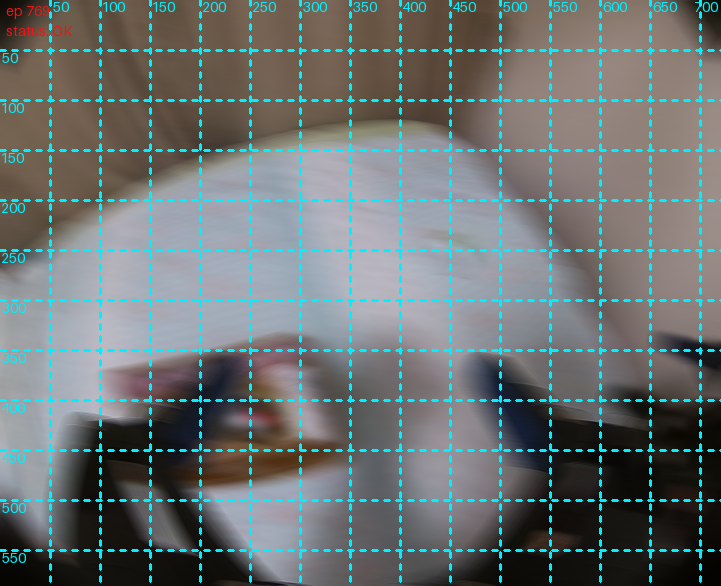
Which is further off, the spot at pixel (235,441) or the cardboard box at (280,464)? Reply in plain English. That's the spot at pixel (235,441).
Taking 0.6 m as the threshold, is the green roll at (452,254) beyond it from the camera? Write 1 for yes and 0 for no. 0
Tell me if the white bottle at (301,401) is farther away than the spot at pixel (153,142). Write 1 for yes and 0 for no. 0
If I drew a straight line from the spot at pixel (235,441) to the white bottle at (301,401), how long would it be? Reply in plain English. That's roughly 0.138 m.
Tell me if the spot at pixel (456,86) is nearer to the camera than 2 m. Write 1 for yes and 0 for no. 1
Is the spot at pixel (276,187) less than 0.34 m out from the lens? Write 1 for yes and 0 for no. 0
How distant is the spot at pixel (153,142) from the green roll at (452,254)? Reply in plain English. Close to 0.807 m.
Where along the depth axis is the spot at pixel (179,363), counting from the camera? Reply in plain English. Roughly 0.306 m.
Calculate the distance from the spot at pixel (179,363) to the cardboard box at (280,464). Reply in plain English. I'd say 0.189 m.
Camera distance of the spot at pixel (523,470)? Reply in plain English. I'd estimate 0.318 m.
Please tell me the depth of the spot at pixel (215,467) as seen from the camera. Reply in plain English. Close to 0.300 m.
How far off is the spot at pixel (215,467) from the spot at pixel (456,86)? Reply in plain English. Somewhere around 1.139 m.
